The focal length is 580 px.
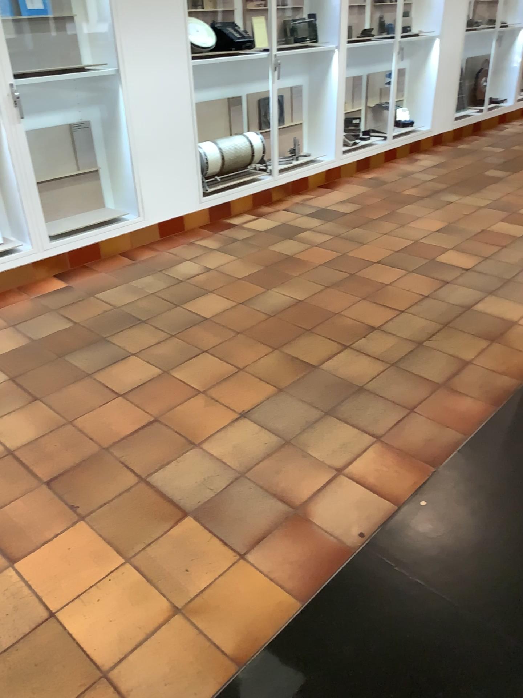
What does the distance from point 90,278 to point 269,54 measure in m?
2.41

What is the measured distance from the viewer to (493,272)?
11.9ft

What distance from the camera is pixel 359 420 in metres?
2.37

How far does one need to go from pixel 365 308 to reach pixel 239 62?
2.56 meters

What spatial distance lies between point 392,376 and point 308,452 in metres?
0.65

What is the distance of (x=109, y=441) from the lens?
2.27 m

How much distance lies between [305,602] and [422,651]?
329mm

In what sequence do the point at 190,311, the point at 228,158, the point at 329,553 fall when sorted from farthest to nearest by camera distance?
the point at 228,158 > the point at 190,311 > the point at 329,553

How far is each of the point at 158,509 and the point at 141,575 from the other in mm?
264

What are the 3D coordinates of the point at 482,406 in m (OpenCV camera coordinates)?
(0.93, 0.27, 2.42)

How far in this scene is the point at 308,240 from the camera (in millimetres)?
4242

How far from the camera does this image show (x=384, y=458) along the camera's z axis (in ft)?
7.09

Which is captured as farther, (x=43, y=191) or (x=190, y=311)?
(x=43, y=191)

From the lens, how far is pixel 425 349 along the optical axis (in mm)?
2820

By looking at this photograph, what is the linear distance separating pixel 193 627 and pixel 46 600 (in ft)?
1.44

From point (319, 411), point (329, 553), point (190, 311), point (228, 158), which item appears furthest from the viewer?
point (228, 158)

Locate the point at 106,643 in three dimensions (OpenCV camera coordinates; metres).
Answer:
(-0.41, 0.80, 1.53)

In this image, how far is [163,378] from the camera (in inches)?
105

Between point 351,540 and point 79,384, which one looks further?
point 79,384

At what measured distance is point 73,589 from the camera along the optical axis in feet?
5.52

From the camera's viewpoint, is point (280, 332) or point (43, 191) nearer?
point (280, 332)

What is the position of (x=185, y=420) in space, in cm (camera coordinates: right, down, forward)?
(-31, 32, 239)

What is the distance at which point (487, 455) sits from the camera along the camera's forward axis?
7.08ft
